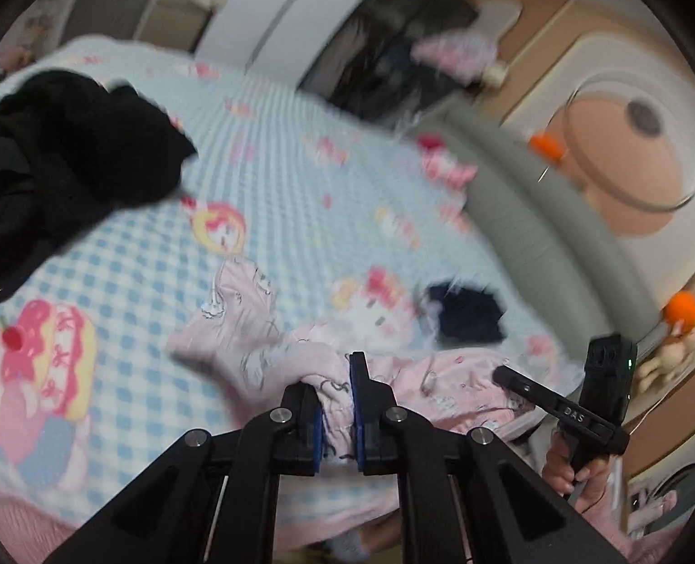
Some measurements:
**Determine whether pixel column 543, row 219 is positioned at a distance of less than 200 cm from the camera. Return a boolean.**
true

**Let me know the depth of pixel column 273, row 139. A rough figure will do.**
70 cm

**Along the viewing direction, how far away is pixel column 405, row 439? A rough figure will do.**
7 cm

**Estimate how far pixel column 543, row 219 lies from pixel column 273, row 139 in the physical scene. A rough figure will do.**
97 cm

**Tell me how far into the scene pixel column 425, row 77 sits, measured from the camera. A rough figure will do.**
168 cm

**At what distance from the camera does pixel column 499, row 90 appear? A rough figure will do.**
114 cm

